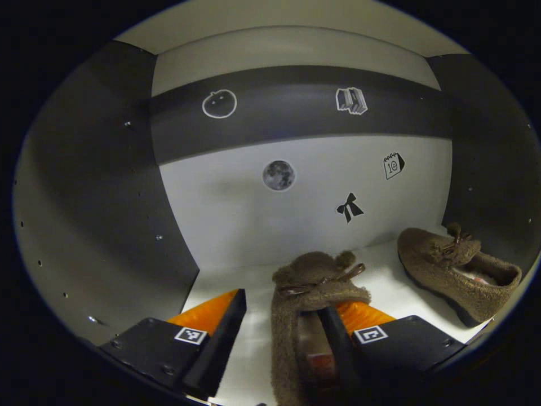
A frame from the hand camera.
does the white shelf near (253, 293) sit closer to the lens than point (274, 91) does
Reply YES or NO.
NO

Let me check the distance from the back wall near (258, 214) to point (433, 237). Measure in inches.
9.4

Is point (157, 284) nearer than 2.9 inches to the camera or not? Reply YES or NO.
NO

Depth reading at the back wall near (258, 214)? Measure in inches.
9.5

Depth estimate for point (233, 246), please. Measure in inches.
10.4

quick q: point (401, 136) farther from cam than point (433, 237)? Reply YES or NO.
YES

For this image, determine the depth of point (336, 334). Measure in inches.
2.7

I want to know how far point (183, 268) is from the camera. Measure in inches.
9.1

